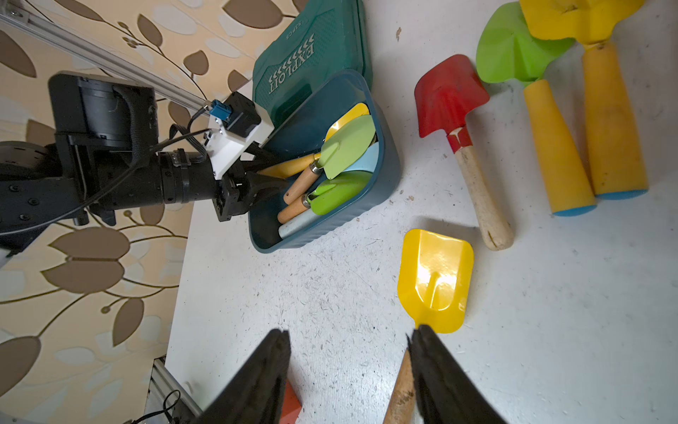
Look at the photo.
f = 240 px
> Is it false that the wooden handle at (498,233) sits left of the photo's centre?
Yes.
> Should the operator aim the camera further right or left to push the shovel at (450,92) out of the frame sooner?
Left.
